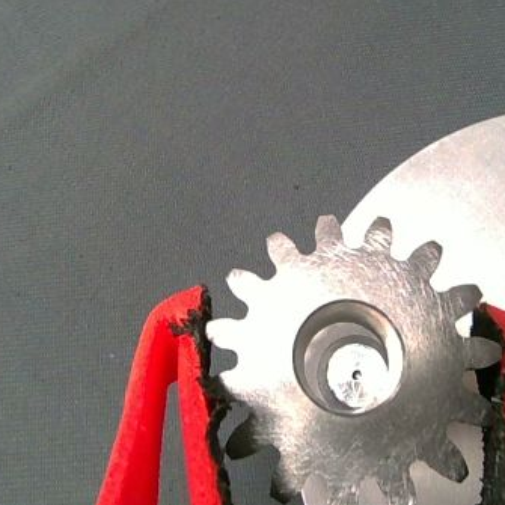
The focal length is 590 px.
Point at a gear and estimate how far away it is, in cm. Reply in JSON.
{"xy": [347, 342], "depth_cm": 8.4}
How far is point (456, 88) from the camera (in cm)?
15.0
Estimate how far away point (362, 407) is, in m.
0.08
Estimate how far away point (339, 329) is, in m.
0.08
